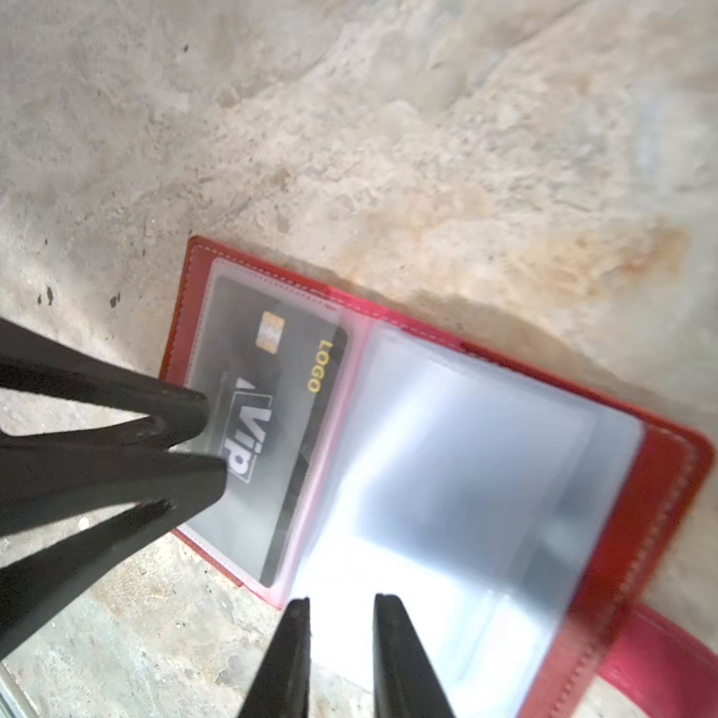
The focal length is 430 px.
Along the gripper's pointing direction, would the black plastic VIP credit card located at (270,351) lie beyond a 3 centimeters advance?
Yes.
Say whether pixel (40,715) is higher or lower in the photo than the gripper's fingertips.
Lower.
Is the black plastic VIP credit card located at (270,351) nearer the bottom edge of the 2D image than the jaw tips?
No.
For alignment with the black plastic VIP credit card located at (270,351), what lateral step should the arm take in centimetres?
Left by 2.2 centimeters.
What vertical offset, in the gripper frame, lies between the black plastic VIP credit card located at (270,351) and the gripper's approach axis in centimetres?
Up by 2.8 centimeters.
